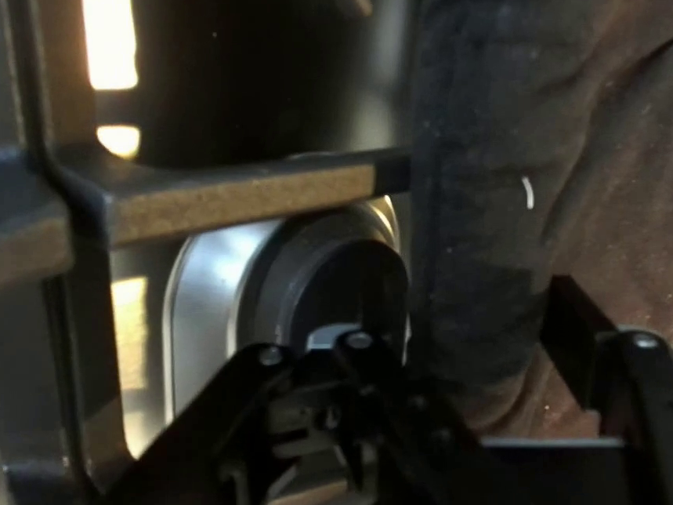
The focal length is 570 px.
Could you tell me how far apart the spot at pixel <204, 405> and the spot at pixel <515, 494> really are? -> 2.2 inches
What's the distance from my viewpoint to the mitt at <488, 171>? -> 5.1 inches
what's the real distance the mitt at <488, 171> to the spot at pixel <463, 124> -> 0.5 inches
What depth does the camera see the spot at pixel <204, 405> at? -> 4.1 inches
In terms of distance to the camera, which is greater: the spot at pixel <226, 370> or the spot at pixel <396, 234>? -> The spot at pixel <396, 234>
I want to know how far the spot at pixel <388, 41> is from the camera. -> 9.3 inches
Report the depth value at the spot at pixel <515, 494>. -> 2.9 inches
